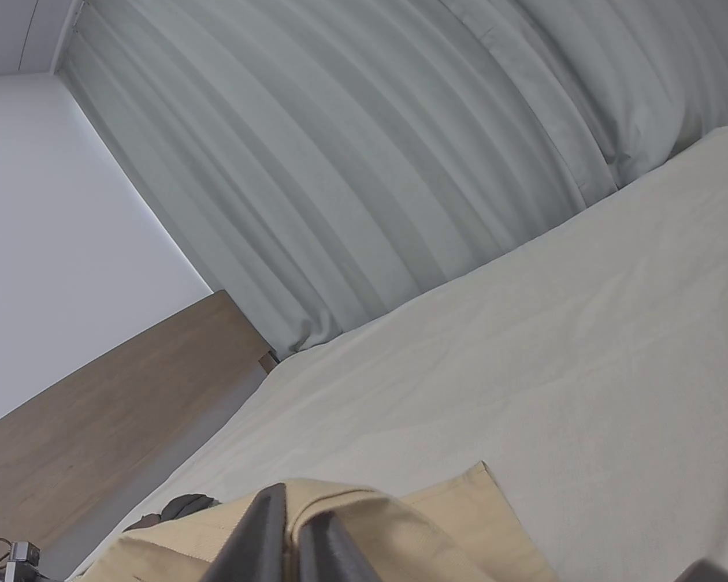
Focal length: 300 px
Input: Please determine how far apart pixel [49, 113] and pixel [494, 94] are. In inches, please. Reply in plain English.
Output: roughly 86.1 in
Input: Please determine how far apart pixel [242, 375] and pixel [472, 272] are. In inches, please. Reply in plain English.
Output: roughly 39.5 in
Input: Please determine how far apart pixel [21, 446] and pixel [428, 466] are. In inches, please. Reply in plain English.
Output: roughly 42.3 in
